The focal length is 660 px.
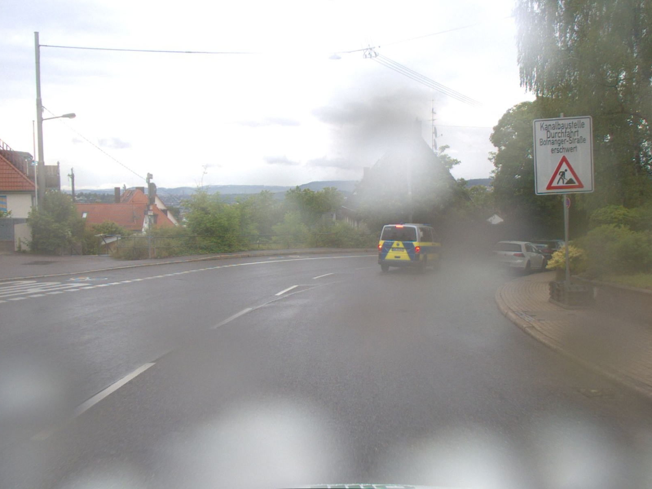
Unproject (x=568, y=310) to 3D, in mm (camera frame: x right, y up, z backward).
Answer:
(5058, -1307, -13698)

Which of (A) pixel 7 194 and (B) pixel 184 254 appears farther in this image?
(A) pixel 7 194

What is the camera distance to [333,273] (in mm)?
26421

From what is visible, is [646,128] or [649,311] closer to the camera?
[649,311]

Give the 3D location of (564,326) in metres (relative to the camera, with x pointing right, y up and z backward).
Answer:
(4.14, -1.35, -11.41)

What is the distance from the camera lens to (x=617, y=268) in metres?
15.1

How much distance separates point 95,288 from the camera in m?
17.7

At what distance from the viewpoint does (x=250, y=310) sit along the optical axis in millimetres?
13924

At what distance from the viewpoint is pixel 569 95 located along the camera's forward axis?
34.3 m

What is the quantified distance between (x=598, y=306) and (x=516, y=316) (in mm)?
1903

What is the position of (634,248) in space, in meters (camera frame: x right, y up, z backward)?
(6.87, -0.08, -14.62)

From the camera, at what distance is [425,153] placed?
49.3 metres

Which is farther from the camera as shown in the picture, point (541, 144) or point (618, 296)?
point (541, 144)

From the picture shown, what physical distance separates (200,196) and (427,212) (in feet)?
61.7

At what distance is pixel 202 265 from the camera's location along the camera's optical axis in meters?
27.8

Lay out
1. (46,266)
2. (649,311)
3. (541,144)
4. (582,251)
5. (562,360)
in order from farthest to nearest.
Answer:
(46,266), (582,251), (541,144), (649,311), (562,360)

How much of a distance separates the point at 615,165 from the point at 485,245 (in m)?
24.1

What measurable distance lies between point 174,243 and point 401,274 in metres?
11.0

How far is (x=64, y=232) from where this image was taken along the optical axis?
31599mm

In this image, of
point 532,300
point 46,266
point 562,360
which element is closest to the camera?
point 562,360

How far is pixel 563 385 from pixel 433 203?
4056 centimetres

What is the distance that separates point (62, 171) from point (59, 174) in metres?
0.48

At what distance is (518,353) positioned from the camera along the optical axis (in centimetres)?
924
